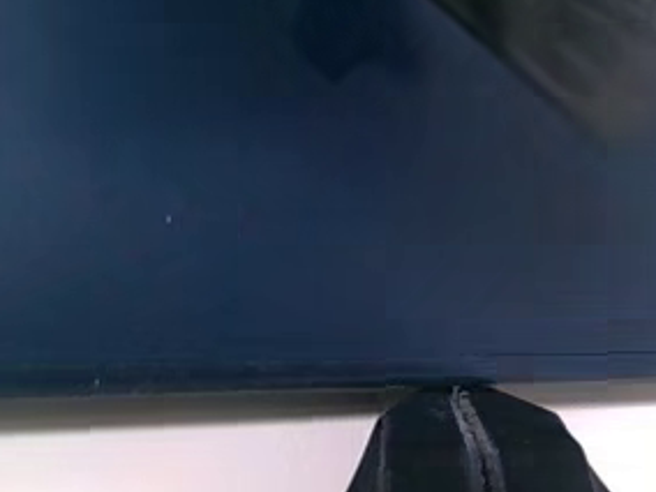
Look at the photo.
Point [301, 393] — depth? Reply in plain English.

Close to 96 mm.

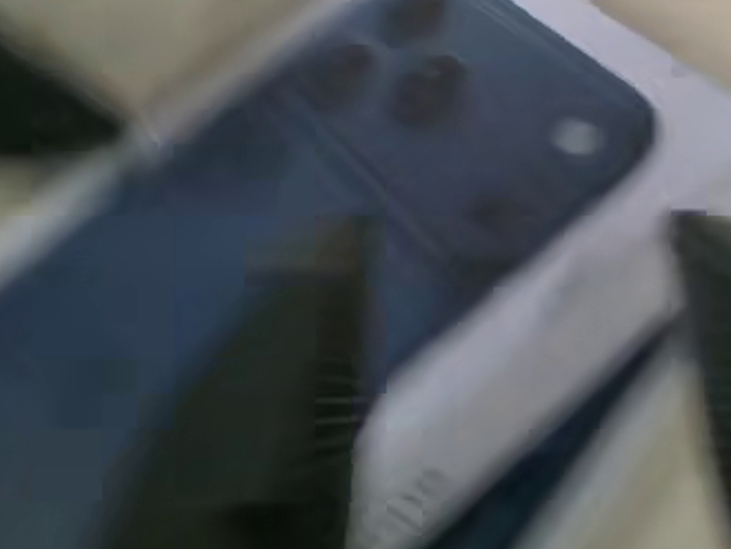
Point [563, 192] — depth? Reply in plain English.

Close to 139 mm.

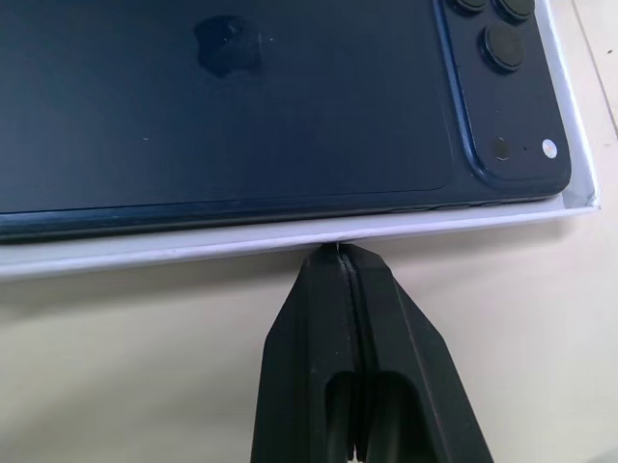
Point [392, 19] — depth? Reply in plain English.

Close to 105 mm.

